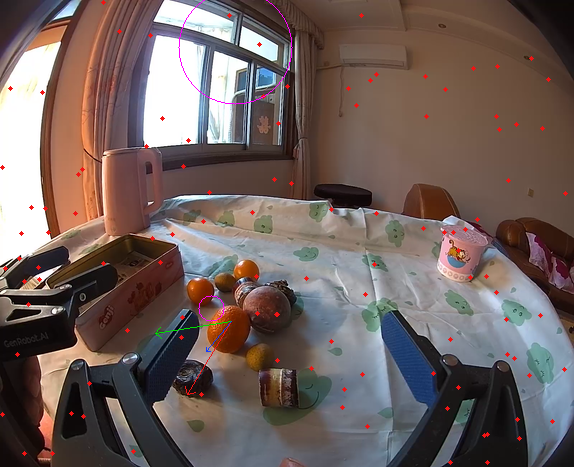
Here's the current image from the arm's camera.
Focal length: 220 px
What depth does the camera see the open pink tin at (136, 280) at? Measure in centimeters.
21.9 centimetres
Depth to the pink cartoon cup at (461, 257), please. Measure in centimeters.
30.2 centimetres
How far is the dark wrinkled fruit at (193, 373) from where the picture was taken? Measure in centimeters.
14.5 centimetres
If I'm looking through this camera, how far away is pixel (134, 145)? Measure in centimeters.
92.2 centimetres
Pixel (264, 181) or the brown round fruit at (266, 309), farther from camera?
Pixel (264, 181)
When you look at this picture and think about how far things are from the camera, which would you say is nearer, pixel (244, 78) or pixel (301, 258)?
Pixel (301, 258)
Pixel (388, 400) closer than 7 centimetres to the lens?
Nope
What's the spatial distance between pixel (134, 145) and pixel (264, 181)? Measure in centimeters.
130.0 centimetres
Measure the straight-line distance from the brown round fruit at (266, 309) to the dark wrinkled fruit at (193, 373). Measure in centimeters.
9.1 centimetres
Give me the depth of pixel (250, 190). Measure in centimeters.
191.0 centimetres
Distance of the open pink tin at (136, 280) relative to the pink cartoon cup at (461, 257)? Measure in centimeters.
49.8 centimetres
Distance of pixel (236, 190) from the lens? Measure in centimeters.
177.4 centimetres
